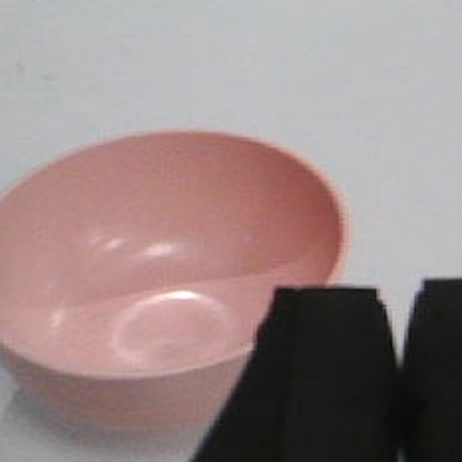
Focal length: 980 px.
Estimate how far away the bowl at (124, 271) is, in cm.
38.4
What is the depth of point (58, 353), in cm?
36.9
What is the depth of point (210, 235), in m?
0.41
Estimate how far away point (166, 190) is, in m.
0.41
